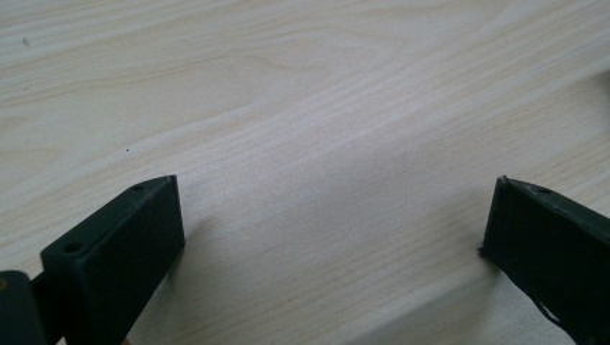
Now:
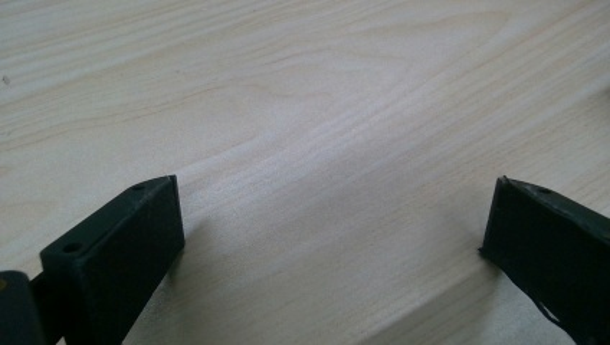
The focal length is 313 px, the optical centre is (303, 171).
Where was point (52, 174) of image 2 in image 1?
[62, 126]
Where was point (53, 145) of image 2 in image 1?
[65, 101]
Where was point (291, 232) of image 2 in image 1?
[276, 188]
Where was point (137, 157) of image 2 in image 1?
[140, 115]
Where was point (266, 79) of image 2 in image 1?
[266, 52]
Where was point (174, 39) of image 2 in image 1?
[183, 12]
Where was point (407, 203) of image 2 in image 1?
[389, 169]
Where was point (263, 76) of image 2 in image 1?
[263, 49]
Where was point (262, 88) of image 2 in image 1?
[261, 59]
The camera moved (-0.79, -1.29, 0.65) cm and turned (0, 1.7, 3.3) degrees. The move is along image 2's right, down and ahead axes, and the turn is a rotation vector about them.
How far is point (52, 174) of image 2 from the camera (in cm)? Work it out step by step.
Match in image 1: (62, 126)
Lens distortion: small
Without the rotation = (62, 126) rotated by (0, -1.7, -3.3) degrees = (45, 139)
Parallax in y = 139 - 174 = -35 px
Pixels from centre = 139 - 171 = -32 px
Depth = (focal length * move down - pixels from centre * move ahead) / parallax = (313 * (-1.29) - (-32) * 0.65) / (-35) = (-403.77 - (-20.8)) / (-35) = -382.97 / (-35) = 10.9 cm
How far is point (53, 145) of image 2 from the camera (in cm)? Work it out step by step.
Match in image 1: (65, 101)
Lens distortion: small
Without the rotation = (65, 101) rotated by (0, -1.7, -3.3) degrees = (46, 114)
Parallax in y = 114 - 145 = -31 px
Pixels from centre = 114 - 171 = -57 px
Depth = (focal length * move down - pixels from centre * move ahead) / parallax = (313 * (-1.29) - (-57) * 0.65) / (-31) = (-403.77 - (-37.05)) / (-31) = -366.72 / (-31) = 11.8 cm
